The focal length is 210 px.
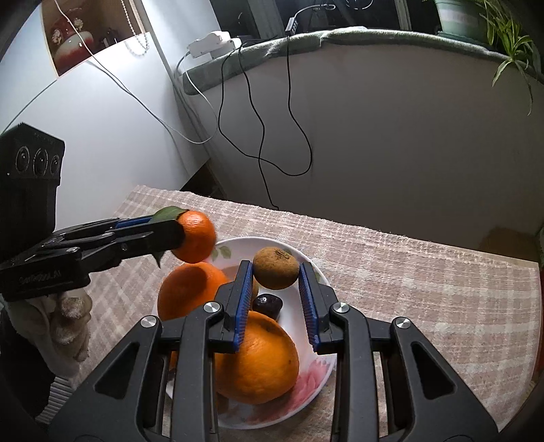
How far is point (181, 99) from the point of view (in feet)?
1.79

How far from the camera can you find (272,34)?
824mm

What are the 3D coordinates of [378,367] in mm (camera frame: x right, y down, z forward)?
(85, 124, 120)

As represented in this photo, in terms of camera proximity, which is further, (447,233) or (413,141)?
(447,233)

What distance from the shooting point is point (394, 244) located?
0.19m

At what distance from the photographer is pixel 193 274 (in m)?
0.15

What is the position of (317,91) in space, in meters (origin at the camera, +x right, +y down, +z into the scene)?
(0.090, -0.255, 0.372)

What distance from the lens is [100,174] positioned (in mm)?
391

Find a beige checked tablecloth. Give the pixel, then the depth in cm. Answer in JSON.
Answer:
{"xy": [424, 292], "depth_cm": 14.7}

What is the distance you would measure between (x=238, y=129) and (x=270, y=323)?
1.690 feet

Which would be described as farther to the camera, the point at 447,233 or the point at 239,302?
the point at 447,233

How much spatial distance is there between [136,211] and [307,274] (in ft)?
1.37

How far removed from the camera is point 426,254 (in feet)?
0.56

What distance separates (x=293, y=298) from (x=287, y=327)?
0.088ft

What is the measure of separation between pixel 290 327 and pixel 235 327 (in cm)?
10.5

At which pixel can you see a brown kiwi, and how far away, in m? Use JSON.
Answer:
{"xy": [276, 267], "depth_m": 0.112}

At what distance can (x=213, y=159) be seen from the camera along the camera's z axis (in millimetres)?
704

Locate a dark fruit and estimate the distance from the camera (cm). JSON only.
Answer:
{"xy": [266, 303], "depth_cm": 16.5}

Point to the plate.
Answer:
[319,275]

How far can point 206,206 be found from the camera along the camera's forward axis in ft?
1.05

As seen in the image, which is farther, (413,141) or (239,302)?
(413,141)
